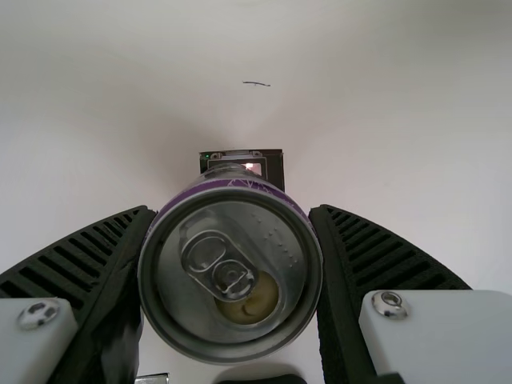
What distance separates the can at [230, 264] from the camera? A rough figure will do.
~9 cm
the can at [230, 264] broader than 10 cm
no
